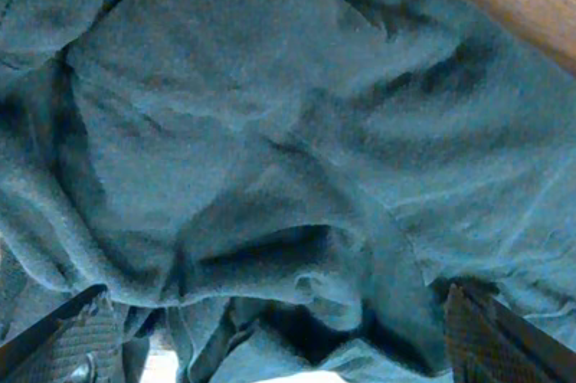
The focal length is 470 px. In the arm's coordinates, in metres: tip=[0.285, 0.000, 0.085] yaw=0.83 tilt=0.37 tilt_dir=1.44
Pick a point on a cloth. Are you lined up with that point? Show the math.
Cloth: at (268, 141)
Spot straight below the gripper: (211, 177)
Gap right in the image ≈ 0.022 m
Gap up in the image ≈ 0.012 m
Image right, in the arm's axes = (cos(yaw), sin(yaw)) = (cos(0.83), sin(0.83)) = (0.675, 0.738)
Image up, in the arm's axes = (-sin(yaw), cos(yaw)) = (-0.738, 0.675)
Move = gap right × image right + gap up × image up = 0.022 × (0.675, 0.738) + 0.012 × (-0.738, 0.675) = (0.006, 0.024) m
Goal = tip + move = (0.285, 0.000) + (0.006, 0.024) = (0.291, 0.024) m
Length of the move = √(0.006² + 0.024²) = 0.025 m
Lined up (within 0.02 m)? 0.025 ≥ 0.02, so no
